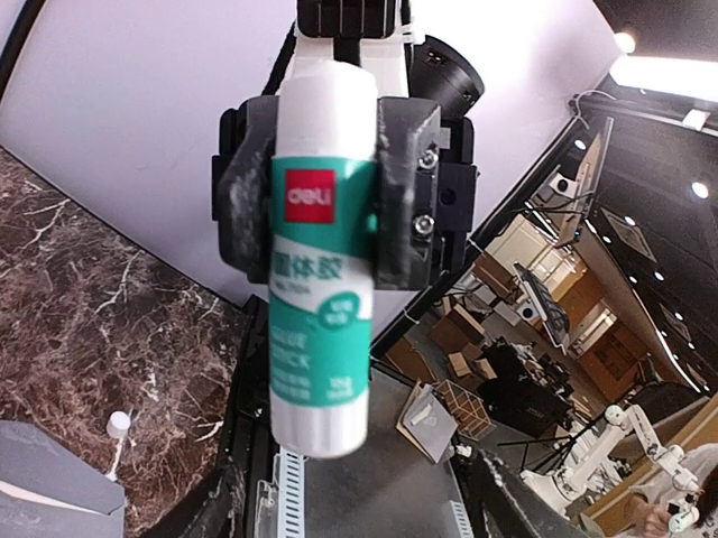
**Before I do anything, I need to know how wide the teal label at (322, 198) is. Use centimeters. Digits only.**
2.0

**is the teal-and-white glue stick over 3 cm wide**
No.

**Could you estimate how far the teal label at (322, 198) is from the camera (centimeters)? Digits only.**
6.9

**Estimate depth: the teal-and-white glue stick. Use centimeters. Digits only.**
6.8

